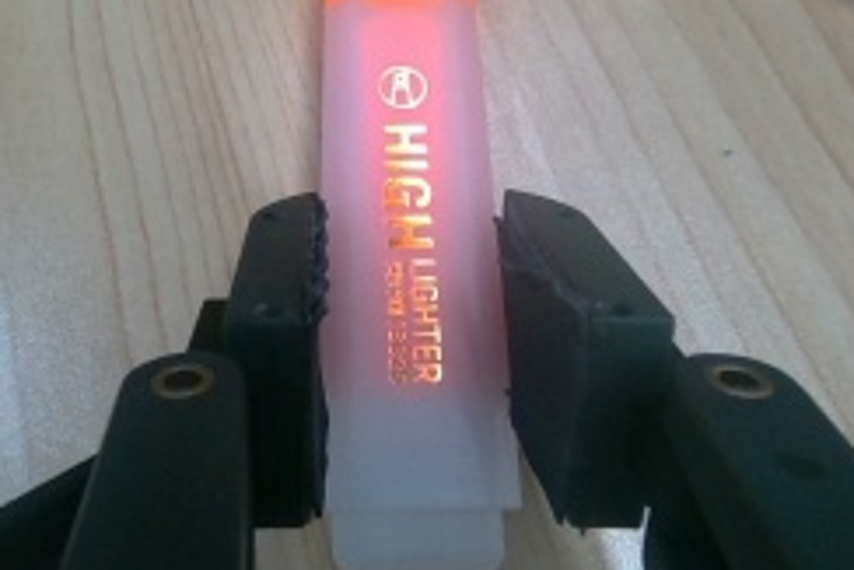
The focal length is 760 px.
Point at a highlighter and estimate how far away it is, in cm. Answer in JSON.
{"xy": [421, 445], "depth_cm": 8.0}
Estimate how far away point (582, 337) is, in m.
0.069
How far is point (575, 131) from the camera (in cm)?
12.4
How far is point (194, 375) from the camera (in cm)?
6.9
